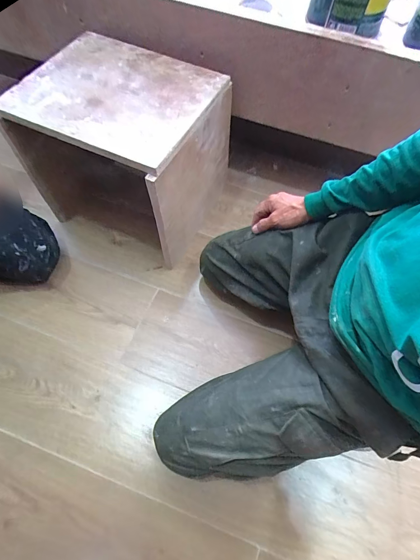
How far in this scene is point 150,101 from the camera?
621 mm

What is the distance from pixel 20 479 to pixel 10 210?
533mm

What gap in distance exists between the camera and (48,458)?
0.613m

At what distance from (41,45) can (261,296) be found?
869 millimetres

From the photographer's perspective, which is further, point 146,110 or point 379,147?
point 379,147

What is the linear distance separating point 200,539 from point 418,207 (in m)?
0.652

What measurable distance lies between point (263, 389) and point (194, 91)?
0.579 metres

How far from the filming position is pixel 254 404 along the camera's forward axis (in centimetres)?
46.6

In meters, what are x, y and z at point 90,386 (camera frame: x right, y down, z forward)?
(-0.256, 0.232, 0.675)

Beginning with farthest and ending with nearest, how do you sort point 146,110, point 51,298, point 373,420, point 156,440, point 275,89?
1. point 51,298
2. point 275,89
3. point 146,110
4. point 156,440
5. point 373,420

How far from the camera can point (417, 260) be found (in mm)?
328

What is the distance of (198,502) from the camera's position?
0.572m

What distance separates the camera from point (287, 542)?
544 mm

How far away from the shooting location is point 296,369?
19.21 inches

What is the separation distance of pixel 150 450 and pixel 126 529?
13.0 cm

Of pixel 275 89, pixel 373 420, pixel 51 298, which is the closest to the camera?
pixel 373 420

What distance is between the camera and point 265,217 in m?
0.597

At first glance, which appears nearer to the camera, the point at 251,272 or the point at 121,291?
the point at 251,272

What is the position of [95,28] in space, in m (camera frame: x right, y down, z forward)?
(-0.256, -0.568, 0.747)

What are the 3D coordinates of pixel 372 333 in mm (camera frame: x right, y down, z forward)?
(195, 64, 362)

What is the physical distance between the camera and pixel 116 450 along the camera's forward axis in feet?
2.031

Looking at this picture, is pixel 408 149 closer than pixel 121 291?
Yes

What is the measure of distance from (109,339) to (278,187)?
25.85 inches
